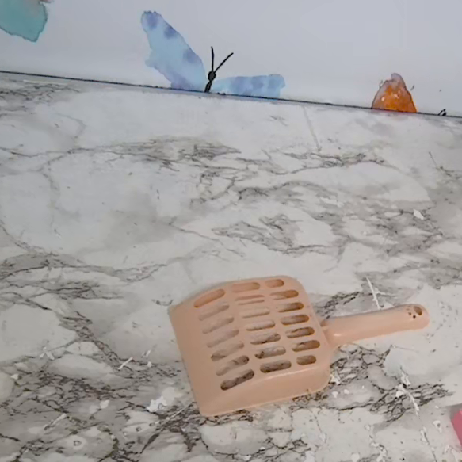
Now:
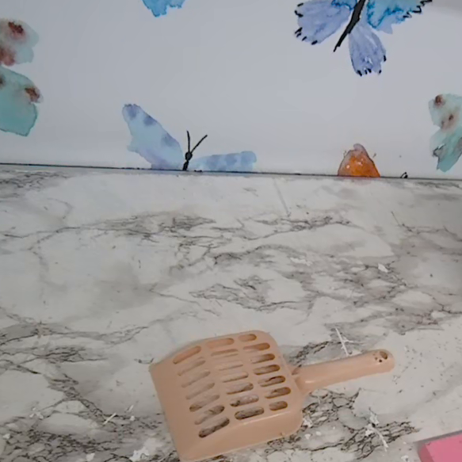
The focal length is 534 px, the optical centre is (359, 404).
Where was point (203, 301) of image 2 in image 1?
[226, 240]
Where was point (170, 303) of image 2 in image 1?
[191, 240]
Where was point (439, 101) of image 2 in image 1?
out of view
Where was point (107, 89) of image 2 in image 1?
out of view
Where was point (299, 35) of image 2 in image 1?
out of view
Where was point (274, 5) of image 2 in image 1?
out of view
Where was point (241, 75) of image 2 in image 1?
out of view
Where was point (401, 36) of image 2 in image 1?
out of view
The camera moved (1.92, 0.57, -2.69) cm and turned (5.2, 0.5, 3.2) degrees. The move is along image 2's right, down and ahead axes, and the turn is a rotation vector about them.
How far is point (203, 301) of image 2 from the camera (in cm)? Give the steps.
Match in image 1: (226, 240)
Lens distortion: small, but non-square pixels can throw off triangulation
Depth ≈ 44.3 cm
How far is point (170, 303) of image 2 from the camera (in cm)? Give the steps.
Match in image 1: (191, 240)
Lens distortion: small, but non-square pixels can throw off triangulation
Depth ≈ 43.4 cm
